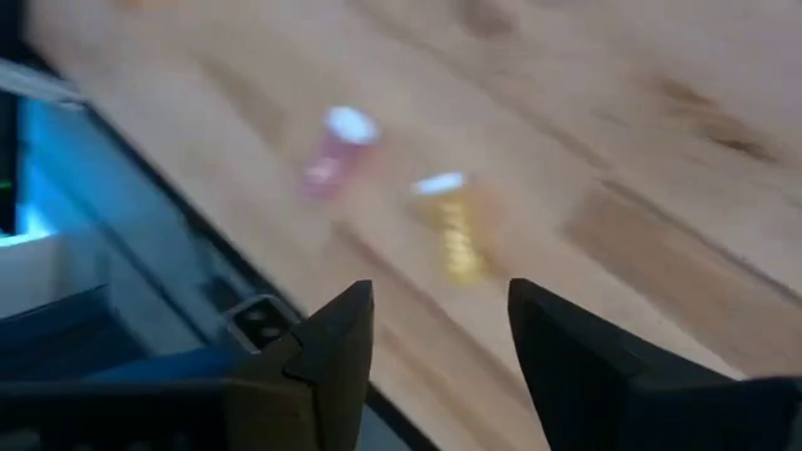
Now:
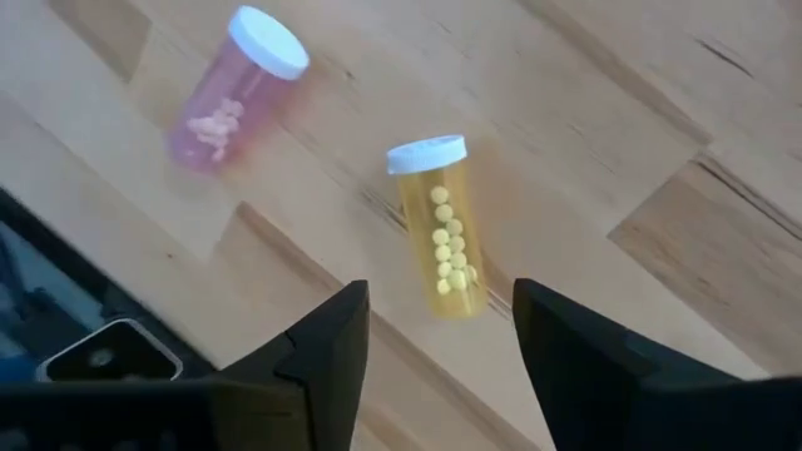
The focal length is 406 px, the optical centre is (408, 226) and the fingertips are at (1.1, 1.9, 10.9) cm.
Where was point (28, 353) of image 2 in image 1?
[216, 309]
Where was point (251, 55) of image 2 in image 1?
[339, 134]
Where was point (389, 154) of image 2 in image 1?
[419, 185]
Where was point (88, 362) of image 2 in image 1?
[247, 317]
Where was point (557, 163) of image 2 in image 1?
[519, 186]
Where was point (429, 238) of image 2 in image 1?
[443, 236]
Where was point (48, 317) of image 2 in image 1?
[226, 290]
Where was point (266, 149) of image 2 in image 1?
[351, 184]
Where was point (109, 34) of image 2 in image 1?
[263, 122]
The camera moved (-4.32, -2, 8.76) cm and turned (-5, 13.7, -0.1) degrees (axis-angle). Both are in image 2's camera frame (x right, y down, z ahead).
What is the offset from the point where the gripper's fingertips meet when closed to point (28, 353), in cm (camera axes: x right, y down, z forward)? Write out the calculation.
In image 1: (216, 309)
Lens distortion: small
Without the rotation = (216, 309) rotated by (5, -13.7, 0.1) degrees = (83, 282)
Parallax in y = 282 - 353 = -71 px
Pixels from centre = 282 - 226 = 56 px
Depth = (focal length * move down - pixels from centre * move ahead) / parallax = (406 * (-2) - 56 * 8.76) / (-71) = (-812 - 490.56) / (-71) = -1302.56 / (-71) = 18.3 cm
Right of the camera: about -17.4 cm
Down from the camera: about 5.8 cm
From the fingertips = (right, down, depth) - fingertips = (-17.4, 5.8, 18.3) - (1.1, 1.9, 10.9) = (-18.5, 3.9, 7.4) cm
Between the fingers? no
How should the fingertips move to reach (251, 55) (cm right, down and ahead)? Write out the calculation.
In image 1: (339, 134)
Lens distortion: small
Without the rotation = (339, 134) rotated by (5, -13.7, 0.1) degrees = (230, 87)
Parallax in y = 87 - 55 = 32 px
Pixels from centre = 87 - 226 = -139 px
Depth = (focal length * move down - pixels from centre * move ahead) / parallax = (406 * (-2) - (-139) * 8.76) / 32 = (-812 - (-1217.64)) / 32 = 405.64 / 32 = 12.7 cm
Right of the camera = (x - centre x) * depth / focal length = (251 - 408) * 12.7 / 406 = -4.9 cm
Down from the camera = (y - centre y) * depth / focal length = (55 - 226) * 12.7 / 406 = -5.3 cm
From the fingertips = (right, down, depth) - fingertips = (-4.9, -5.3, 12.7) - (1.1, 1.9, 10.9) = (-6.0, -7.2, 1.8) cm
Between the fingers? no
